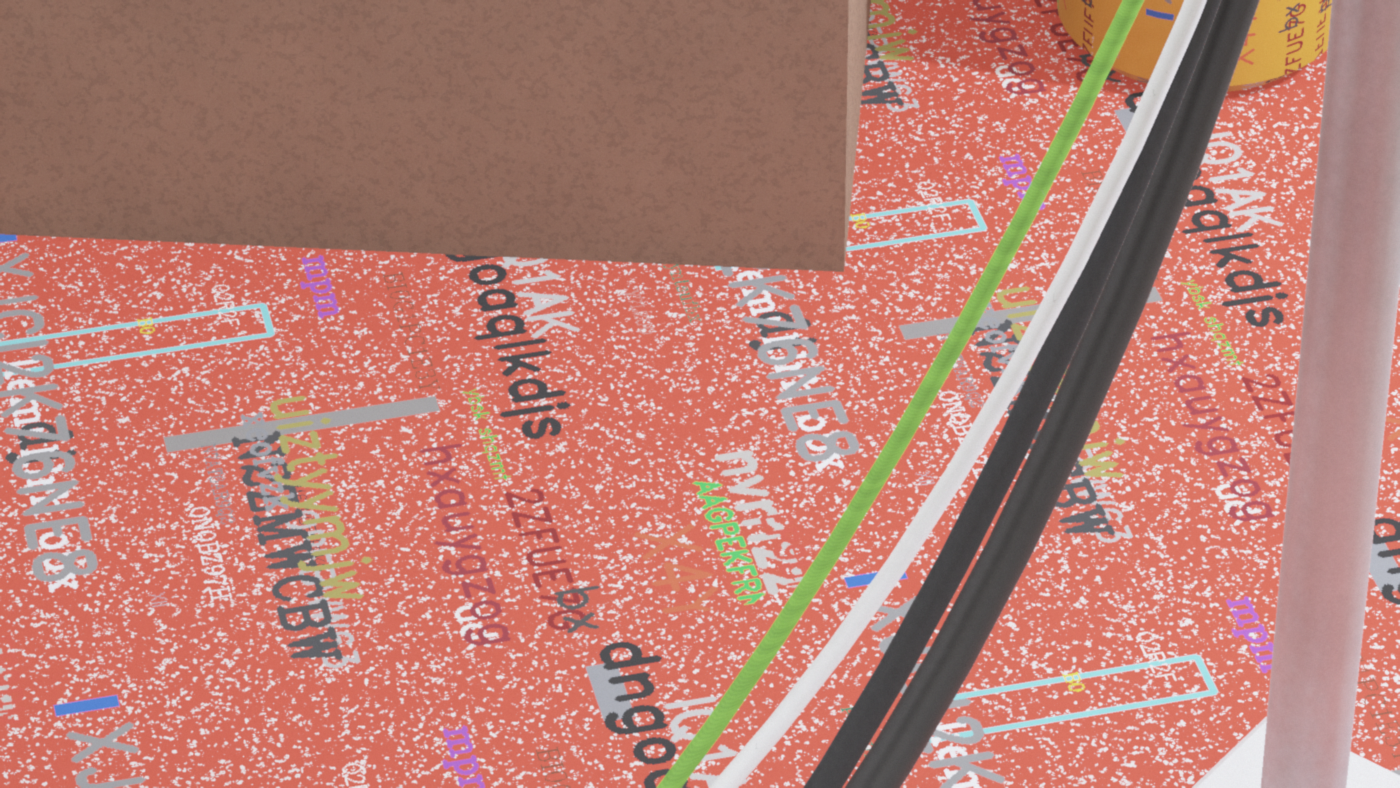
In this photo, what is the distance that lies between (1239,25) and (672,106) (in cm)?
38.2

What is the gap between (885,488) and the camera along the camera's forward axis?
3.763 ft

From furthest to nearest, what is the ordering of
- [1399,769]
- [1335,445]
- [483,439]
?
[483,439] → [1399,769] → [1335,445]

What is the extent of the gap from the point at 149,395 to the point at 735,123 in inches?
6.38

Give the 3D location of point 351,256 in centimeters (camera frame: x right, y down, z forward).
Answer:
(-9.0, -3.6, 122.4)

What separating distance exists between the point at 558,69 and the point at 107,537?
0.544 ft

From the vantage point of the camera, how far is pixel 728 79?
1184mm

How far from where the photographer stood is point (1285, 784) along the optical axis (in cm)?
98.2

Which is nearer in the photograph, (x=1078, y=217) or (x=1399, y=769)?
(x=1399, y=769)

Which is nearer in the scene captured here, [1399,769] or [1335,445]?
[1335,445]

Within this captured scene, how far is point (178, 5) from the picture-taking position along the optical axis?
3.883ft

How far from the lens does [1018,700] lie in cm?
108.6

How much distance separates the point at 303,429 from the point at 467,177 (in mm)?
86

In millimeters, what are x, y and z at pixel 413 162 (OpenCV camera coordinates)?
(-73, -59, 1207)

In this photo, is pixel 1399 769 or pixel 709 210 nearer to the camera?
pixel 1399 769

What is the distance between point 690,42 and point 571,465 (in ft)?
0.366

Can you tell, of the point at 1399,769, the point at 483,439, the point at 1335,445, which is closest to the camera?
the point at 1335,445

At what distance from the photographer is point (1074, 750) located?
42.21 inches

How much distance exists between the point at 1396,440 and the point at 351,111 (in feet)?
0.903

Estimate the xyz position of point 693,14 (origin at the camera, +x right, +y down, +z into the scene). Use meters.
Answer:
(-0.002, -0.094, 1.173)

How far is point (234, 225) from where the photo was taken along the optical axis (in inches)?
48.20

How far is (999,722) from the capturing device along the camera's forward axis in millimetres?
1080

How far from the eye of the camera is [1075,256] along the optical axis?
0.812m
